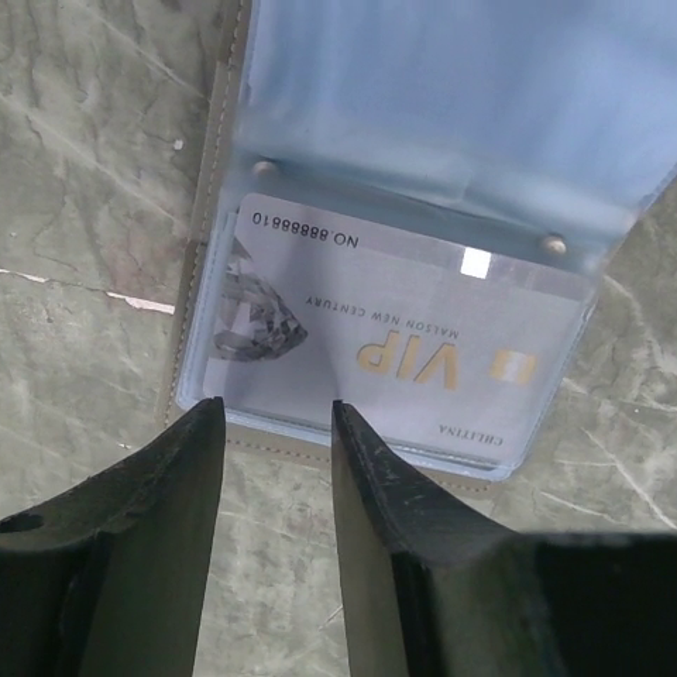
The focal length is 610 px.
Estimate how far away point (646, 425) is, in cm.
17.8
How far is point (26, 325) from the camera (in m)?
0.169
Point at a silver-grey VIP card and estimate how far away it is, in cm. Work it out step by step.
Position in the image: (401, 323)
Edge pixels: (219, 295), (559, 380)
Apparent size = √((559 − 219)² + (380 − 295)²) = 350 px
True size ≈ 8.8 cm
Depth = focal length × true size / apparent size = 610 × 8.8 / 350 = 15.3 cm
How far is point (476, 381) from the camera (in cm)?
15.4
